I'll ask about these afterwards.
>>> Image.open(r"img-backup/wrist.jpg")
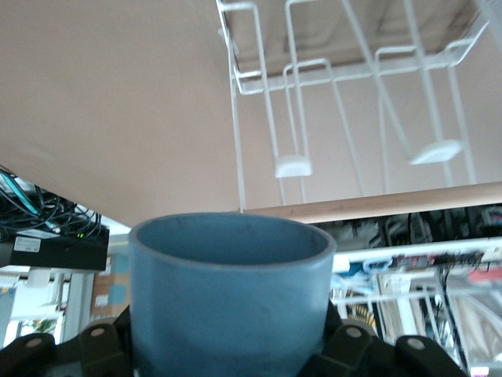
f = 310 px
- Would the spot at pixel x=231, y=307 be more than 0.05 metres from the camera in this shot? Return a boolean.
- True
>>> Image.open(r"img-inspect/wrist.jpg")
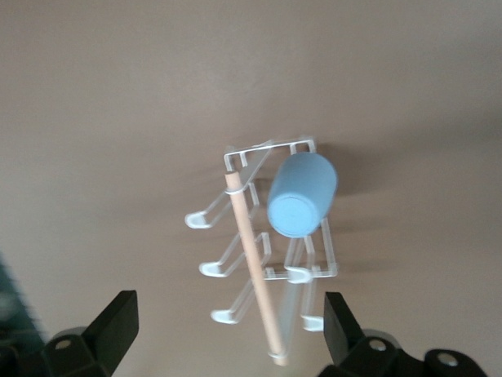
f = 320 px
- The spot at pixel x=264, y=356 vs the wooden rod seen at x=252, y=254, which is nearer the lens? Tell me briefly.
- the wooden rod seen at x=252, y=254
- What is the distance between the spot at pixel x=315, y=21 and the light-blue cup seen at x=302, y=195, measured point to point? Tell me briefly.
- About 0.234 metres.
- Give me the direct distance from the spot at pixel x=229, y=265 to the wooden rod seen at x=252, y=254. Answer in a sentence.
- It comes to 0.247 metres.
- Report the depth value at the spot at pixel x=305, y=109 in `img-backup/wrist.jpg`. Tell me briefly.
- Roughly 0.378 metres.
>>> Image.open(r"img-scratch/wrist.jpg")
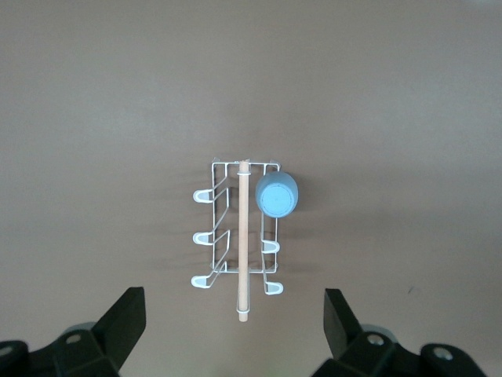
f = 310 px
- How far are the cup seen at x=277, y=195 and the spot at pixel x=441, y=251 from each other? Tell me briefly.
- Roughly 0.420 metres.
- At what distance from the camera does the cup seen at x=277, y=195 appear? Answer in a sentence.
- It's 0.455 metres away.
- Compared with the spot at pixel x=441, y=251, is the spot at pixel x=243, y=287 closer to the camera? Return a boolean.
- True
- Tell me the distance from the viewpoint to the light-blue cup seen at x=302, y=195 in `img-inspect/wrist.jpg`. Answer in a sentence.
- The light-blue cup seen at x=302, y=195 in `img-inspect/wrist.jpg` sits about 0.314 metres away.
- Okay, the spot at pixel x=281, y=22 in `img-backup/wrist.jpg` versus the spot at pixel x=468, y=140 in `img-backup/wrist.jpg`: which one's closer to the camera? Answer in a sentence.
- That's the spot at pixel x=281, y=22 in `img-backup/wrist.jpg`.
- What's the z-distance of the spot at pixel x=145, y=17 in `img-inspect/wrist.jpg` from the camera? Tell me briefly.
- Looks like 0.446 metres.
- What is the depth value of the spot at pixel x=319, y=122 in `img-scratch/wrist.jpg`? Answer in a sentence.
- Its depth is about 0.594 metres.
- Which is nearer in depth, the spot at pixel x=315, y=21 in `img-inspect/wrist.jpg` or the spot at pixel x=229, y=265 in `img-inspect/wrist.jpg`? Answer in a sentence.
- I'd say the spot at pixel x=315, y=21 in `img-inspect/wrist.jpg`.
